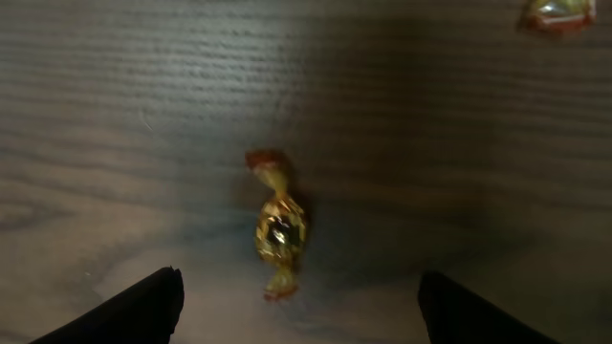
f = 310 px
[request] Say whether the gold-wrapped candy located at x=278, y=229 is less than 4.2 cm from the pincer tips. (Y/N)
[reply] Y
